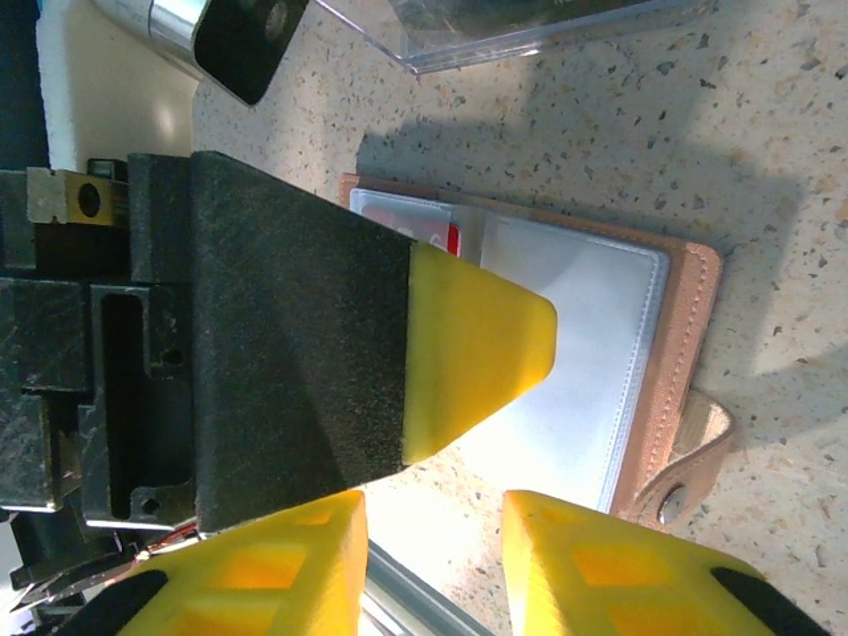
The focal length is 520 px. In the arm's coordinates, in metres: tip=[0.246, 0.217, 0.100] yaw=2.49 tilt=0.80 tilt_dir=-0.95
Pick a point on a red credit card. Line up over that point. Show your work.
Red credit card: at (437, 232)
Where the gripper would land: (632, 390)
Gap right in the picture ~ -0.074 m
Gap up in the picture ~ 0.041 m
Picture right, in the arm's axes = (cos(yaw), sin(yaw)) = (cos(2.49), sin(2.49)) = (-0.795, 0.606)
Picture up, in the arm's axes = (-sin(yaw), cos(yaw)) = (-0.606, -0.795)
Move = gap right * picture right + gap up * picture up = -0.074 * (-0.795, 0.606) + 0.041 * (-0.606, -0.795) = (0.034, -0.077) m
New position = tip + move = (0.246, 0.217) + (0.034, -0.077) = (0.280, 0.140) m
Distance to move = sqrt(0.034**2 + (-0.077)**2) = 0.084 m
Lined up before moving (within 0.02 m)? 0.084 >= 0.02, so no
